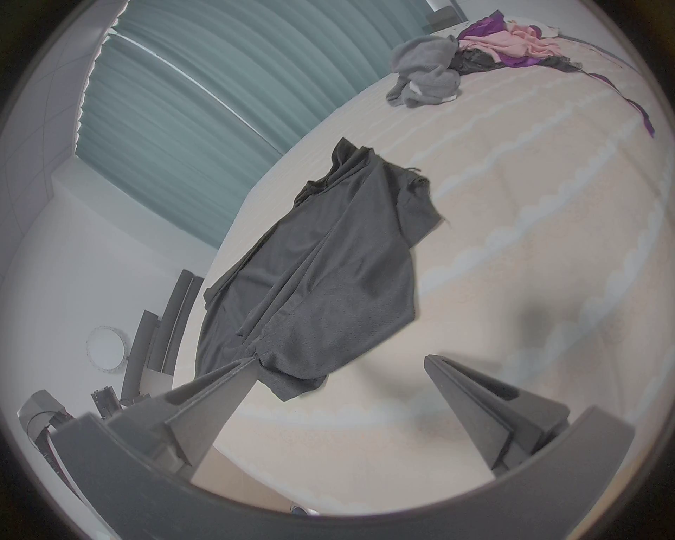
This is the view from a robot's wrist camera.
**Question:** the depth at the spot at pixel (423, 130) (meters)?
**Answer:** Around 0.214 m.

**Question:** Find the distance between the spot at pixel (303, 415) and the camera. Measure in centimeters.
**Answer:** Its depth is about 13.4 cm.

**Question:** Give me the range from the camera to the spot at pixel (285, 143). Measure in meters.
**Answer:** Looks like 1.321 m.

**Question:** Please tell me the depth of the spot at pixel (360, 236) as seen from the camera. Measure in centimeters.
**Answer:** Its depth is about 17.9 cm.

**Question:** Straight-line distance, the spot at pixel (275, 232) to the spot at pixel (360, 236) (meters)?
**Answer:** About 0.242 m.

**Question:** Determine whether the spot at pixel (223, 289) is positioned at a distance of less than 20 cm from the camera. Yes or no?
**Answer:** No.

